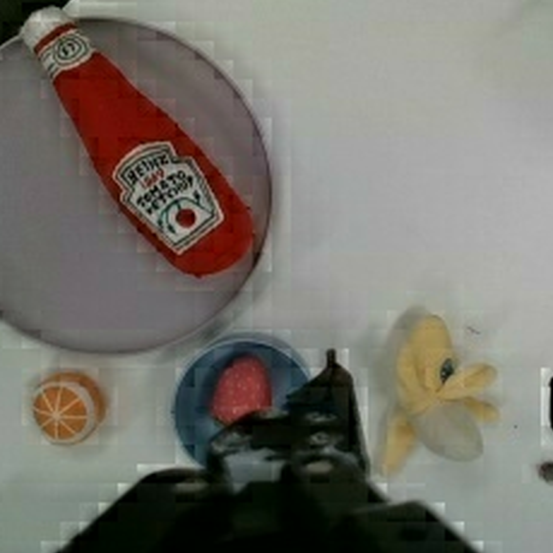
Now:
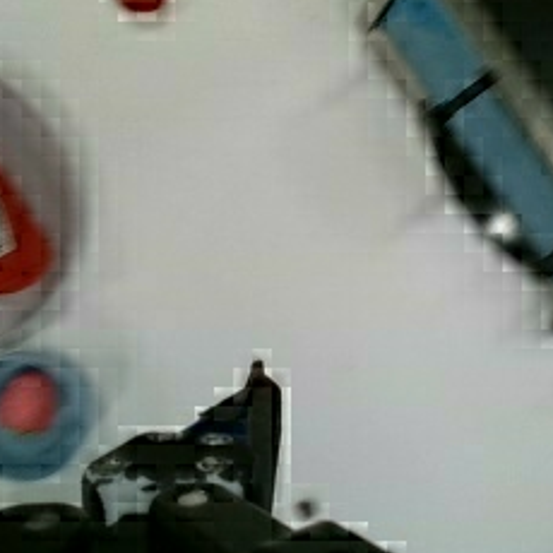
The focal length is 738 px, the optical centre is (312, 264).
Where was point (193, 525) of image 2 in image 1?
on the gripper
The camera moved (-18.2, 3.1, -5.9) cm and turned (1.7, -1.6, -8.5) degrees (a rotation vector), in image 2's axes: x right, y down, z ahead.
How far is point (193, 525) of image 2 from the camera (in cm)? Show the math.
In image 1: it moves with the camera, so can't triangulate
Estimated depth ~ 9.3 cm
